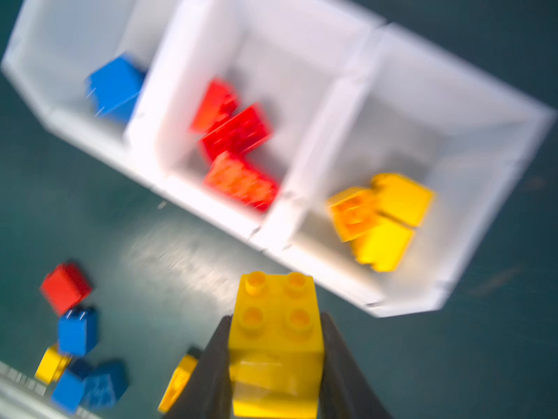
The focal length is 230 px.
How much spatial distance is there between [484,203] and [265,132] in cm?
17.1

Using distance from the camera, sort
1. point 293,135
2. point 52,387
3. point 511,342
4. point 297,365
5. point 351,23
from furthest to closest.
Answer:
point 52,387
point 511,342
point 293,135
point 351,23
point 297,365

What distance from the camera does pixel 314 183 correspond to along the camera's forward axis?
0.167 m

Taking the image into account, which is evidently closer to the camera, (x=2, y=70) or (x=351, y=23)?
(x=351, y=23)

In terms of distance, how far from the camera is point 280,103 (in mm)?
231

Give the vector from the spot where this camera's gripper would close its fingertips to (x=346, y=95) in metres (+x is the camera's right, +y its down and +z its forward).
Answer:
(0.051, -0.118, 0.062)

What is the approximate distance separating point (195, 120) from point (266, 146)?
0.071m

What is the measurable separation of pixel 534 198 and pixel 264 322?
0.978 feet

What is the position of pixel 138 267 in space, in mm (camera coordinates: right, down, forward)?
(-159, 60, 262)

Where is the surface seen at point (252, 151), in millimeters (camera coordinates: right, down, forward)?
(-28, -56, 238)

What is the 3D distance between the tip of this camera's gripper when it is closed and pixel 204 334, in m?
0.207

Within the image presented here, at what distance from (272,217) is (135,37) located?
0.232 m

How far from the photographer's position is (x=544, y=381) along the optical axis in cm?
25.8

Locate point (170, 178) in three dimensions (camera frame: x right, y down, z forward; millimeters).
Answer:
(-96, -26, 202)

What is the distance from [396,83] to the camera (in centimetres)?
18.8

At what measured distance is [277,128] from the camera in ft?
0.769

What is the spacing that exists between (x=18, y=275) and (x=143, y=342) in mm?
168

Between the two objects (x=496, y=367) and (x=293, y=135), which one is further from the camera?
(x=496, y=367)

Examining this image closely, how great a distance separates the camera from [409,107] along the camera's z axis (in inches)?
8.43

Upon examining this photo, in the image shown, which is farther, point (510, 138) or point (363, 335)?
point (363, 335)

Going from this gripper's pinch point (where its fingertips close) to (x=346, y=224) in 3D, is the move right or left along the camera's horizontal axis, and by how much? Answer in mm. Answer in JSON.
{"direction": "right", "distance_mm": 62}

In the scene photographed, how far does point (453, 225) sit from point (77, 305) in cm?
38.6

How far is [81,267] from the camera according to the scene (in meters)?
0.265

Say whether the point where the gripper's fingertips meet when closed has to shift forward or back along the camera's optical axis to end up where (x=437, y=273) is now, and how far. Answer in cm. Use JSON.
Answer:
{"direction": "forward", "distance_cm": 7.9}

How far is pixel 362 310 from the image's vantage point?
25.8 centimetres

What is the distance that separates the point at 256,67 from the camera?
0.228 meters

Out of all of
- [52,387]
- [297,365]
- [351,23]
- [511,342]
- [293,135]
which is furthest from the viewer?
[52,387]
